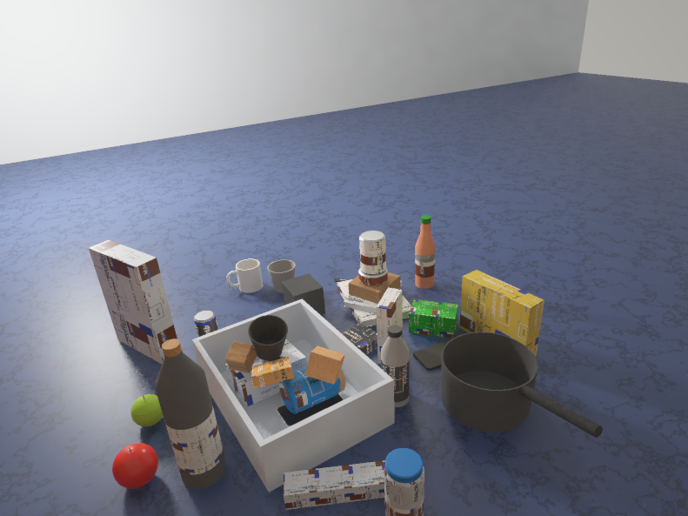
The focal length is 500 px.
depth of the can seen at 372,252 (m): 1.405
the spot at pixel 502,242–the spot at pixel 220,460 distance (m): 1.278
distance from camera to the box seen at 388,316 (m): 1.191
depth to the bottle seen at 424,256 (m): 1.529
spatial distance the box seen at 388,316 to the bottle seen at 424,256 (m): 0.394
